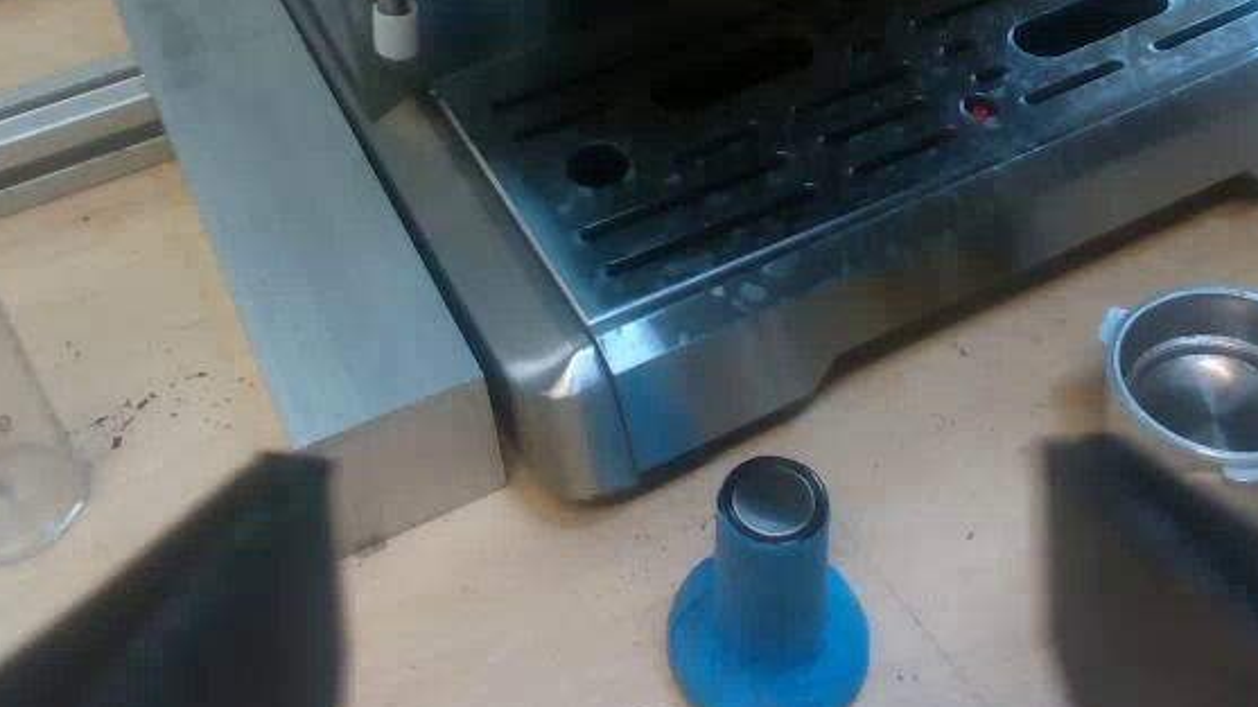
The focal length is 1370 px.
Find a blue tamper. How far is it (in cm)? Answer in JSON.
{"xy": [769, 592], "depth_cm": 31.0}
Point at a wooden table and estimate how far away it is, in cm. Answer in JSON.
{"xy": [972, 423], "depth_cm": 40.0}
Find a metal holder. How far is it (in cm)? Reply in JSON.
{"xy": [1227, 382], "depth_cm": 38.8}
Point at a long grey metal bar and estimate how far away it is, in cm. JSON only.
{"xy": [272, 175], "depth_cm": 41.6}
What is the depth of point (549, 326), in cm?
36.2
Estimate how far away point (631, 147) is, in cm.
40.7
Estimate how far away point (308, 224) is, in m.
0.400
